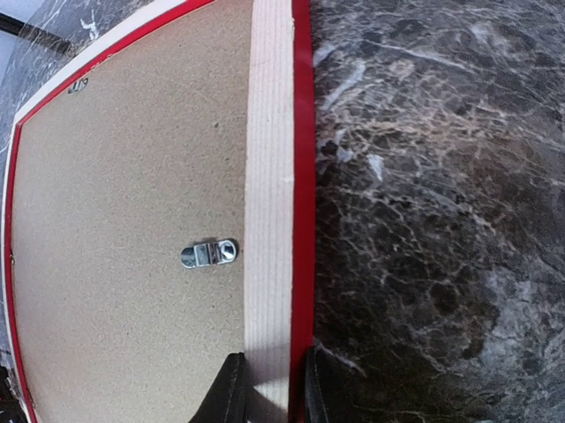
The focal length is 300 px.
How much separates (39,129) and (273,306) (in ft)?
0.857

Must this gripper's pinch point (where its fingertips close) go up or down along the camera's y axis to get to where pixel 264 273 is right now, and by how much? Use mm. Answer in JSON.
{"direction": "up", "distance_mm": 34}

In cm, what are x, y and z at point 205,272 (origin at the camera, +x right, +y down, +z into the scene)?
(-2.6, 2.3, 11.0)

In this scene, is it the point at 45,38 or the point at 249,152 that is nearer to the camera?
the point at 249,152

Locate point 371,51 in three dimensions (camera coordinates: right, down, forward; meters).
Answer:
(0.035, -0.059, 0.096)

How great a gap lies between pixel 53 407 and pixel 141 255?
0.226m

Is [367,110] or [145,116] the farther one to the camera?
[145,116]

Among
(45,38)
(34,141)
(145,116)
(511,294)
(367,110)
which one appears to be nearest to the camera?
(511,294)

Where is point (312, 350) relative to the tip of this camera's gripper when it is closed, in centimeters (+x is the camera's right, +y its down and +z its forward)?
(1.2, -0.8, -0.4)

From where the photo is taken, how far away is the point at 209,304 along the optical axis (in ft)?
0.357

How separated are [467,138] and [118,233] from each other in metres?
0.153

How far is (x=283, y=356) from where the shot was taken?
3.28 inches

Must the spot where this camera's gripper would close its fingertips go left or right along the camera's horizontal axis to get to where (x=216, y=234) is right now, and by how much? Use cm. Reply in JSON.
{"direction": "left", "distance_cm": 2.1}

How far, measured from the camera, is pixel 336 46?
0.102 metres

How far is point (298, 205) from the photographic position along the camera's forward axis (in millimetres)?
88

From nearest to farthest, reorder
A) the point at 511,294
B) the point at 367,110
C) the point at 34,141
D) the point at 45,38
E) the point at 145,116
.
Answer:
the point at 511,294, the point at 367,110, the point at 145,116, the point at 34,141, the point at 45,38

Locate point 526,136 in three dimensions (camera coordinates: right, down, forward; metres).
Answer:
(0.080, -0.024, 0.071)

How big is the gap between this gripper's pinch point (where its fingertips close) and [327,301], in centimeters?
2.8

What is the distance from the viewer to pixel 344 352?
0.094 m

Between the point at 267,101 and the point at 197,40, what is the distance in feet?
0.220

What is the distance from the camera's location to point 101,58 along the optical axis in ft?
0.528

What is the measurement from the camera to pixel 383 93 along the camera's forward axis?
0.307ft

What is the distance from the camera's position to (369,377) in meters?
0.089

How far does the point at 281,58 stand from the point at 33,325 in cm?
28.0

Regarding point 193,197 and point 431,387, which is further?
point 193,197

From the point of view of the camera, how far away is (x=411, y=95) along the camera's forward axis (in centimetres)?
8.9

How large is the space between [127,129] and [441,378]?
17.3 cm
